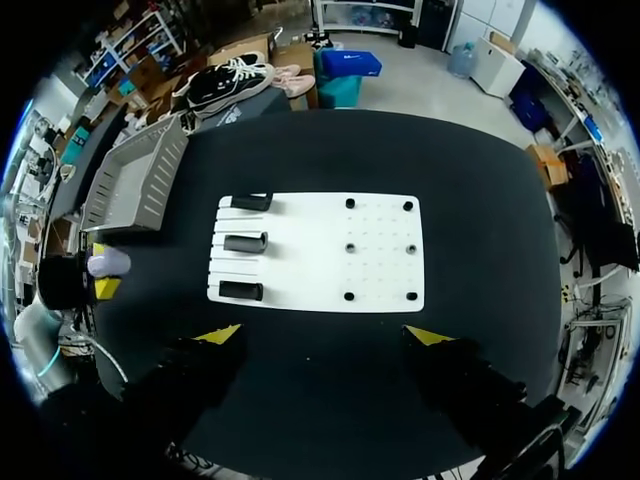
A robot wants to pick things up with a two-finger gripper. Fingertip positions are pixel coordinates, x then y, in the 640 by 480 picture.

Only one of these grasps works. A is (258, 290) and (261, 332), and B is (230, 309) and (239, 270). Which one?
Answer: B

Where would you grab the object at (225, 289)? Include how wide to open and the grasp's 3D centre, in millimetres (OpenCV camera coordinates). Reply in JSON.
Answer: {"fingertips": [[244, 306], [246, 274]], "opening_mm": 43, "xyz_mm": [-104, 52, 261]}

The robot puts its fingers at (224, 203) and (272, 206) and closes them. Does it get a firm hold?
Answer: No

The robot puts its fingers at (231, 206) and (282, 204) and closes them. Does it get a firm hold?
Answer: Yes

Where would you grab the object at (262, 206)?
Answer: [[253, 218], [258, 192]]

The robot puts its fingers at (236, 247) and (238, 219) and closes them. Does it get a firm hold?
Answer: No

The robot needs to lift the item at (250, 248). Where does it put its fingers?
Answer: [[249, 261], [252, 231]]

